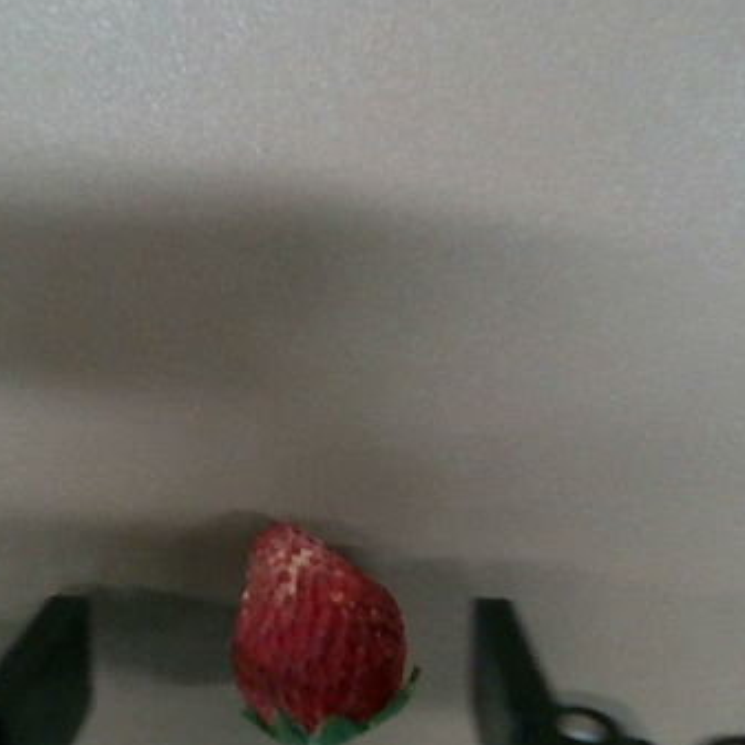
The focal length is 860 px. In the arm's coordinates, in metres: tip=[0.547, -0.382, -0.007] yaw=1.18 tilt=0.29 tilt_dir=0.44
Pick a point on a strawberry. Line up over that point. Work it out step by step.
Strawberry: pixel (319, 631)
Going straight down, the gripper lands at: (280, 634)
Gap right in the image ≈ 0.002 m
Gap up in the image ≈ 0.020 m
Image right, in the arm's axes = (cos(yaw), sin(yaw)) = (cos(1.18), sin(1.18)) = (0.381, 0.925)
Image up, in the arm's axes = (-sin(yaw), cos(yaw)) = (-0.925, 0.381)
Move = gap right · image right + gap up · image up = 0.002 · (0.381, 0.925) + 0.020 · (-0.925, 0.381) = (-0.018, 0.009) m
New position = tip + move = (0.547, -0.382) + (-0.018, 0.009) = (0.529, -0.373) m
Distance to move = √((-0.018)² + 0.009²) = 0.02012 m
Lined up before the move (within 0.02 m)? 0.02012 ≥ 0.02, so no
